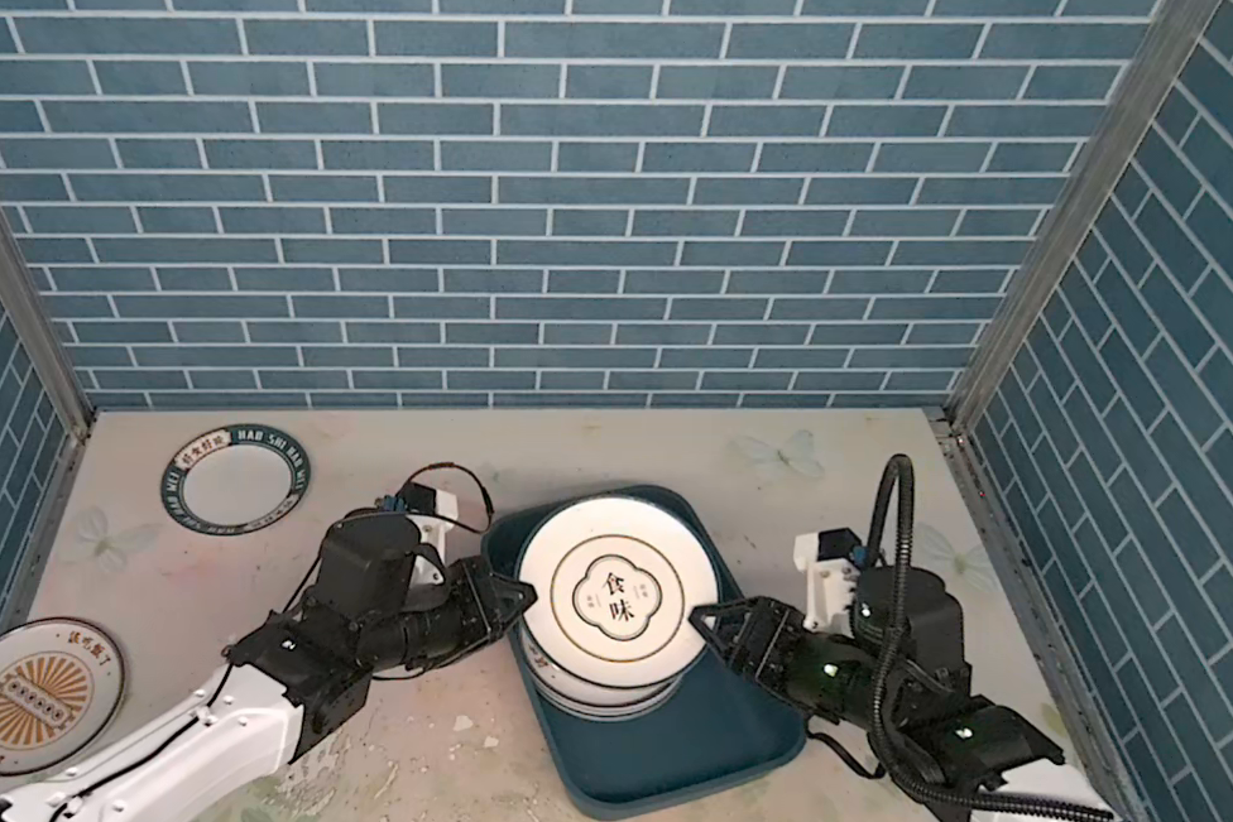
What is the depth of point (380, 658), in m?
0.685
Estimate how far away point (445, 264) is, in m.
1.110
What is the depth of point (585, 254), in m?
1.094
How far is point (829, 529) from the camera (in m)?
0.776
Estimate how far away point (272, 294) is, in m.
1.146
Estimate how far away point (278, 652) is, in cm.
62.5
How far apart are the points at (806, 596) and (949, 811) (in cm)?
19.9
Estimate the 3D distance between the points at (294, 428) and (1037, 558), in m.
0.948
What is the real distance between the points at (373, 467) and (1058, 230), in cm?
84.5
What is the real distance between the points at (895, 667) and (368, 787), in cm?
51.9
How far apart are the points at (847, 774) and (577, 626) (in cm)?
24.3
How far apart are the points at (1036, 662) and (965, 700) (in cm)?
47.0
